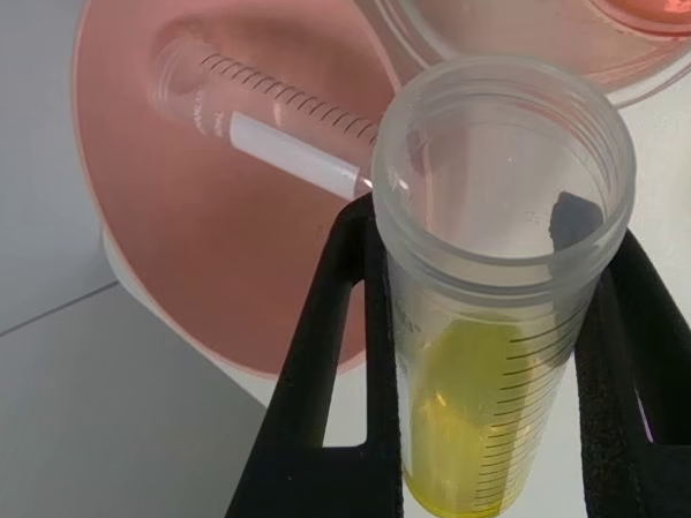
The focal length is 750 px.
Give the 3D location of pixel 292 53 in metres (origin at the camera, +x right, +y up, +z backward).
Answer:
(-0.019, 0.078, -0.285)

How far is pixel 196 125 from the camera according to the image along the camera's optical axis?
27.3cm

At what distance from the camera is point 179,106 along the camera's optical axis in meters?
0.275

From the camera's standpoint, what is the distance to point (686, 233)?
23.6cm

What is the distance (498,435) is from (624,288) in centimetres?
4.1

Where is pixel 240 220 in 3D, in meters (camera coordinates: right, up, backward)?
(-0.042, 0.016, -0.311)

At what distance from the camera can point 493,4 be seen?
0.246 meters

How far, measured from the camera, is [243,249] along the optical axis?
0.307 meters

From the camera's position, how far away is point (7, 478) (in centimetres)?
47.3

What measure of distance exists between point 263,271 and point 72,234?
15.8 centimetres

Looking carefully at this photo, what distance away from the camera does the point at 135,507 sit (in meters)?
0.626

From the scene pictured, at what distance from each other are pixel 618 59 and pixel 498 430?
0.148m

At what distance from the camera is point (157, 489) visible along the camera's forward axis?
25.31 inches

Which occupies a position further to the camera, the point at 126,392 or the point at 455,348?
the point at 126,392

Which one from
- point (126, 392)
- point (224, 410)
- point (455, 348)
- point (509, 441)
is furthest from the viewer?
point (224, 410)

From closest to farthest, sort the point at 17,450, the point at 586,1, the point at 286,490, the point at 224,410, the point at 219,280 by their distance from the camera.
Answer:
the point at 286,490 < the point at 586,1 < the point at 219,280 < the point at 17,450 < the point at 224,410

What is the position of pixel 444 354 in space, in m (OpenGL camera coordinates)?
(0.015, -0.015, -0.113)

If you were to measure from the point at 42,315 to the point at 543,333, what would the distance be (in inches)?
14.76

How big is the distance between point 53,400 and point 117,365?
0.047 m

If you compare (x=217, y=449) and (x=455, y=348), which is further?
(x=217, y=449)

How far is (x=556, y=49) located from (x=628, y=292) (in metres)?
0.159

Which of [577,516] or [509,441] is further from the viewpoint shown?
[577,516]

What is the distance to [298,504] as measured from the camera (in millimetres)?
74
